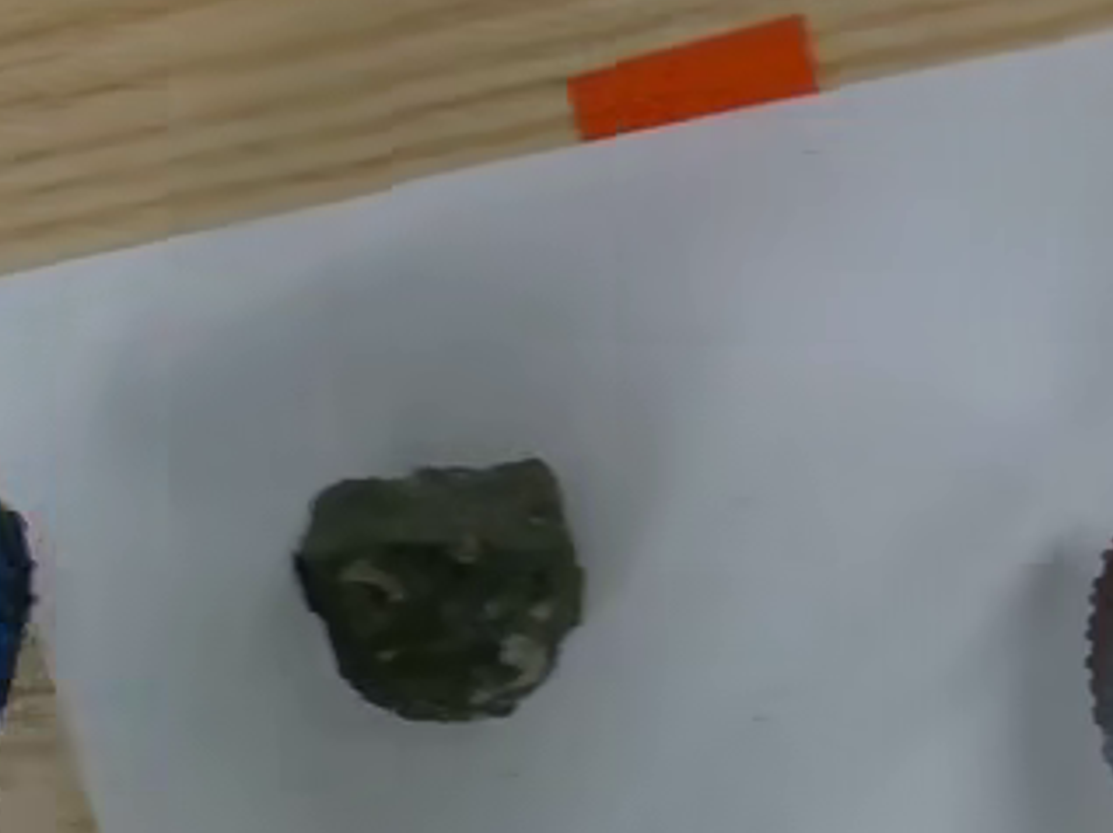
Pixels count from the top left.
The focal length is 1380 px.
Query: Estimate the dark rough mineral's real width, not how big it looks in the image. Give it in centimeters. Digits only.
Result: 2.3
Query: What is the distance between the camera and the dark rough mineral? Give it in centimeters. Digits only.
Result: 10.9
